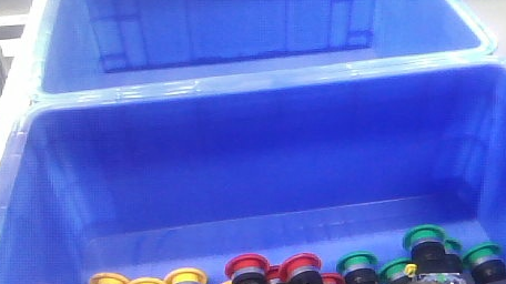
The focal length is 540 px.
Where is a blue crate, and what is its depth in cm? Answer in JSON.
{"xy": [142, 19], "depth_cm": 72.8}
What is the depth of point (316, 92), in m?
0.47
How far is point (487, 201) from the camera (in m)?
0.53
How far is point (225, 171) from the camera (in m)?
0.51
